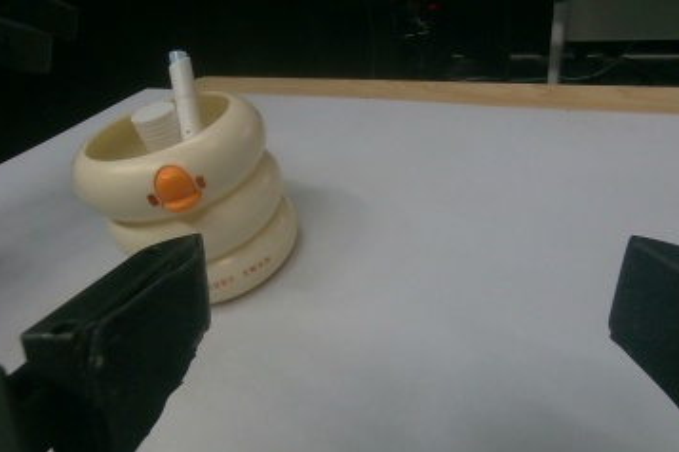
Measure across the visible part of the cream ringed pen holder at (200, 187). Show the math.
Real span ~ 9.4 cm
Opposite edges: (110, 232), (279, 171)
Span in pixels = sqrt((279 - 110)**2 + (232 - 171)**2) = 180 px
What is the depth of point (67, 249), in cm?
32.5
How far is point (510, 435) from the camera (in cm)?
16.3
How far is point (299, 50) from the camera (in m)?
1.538
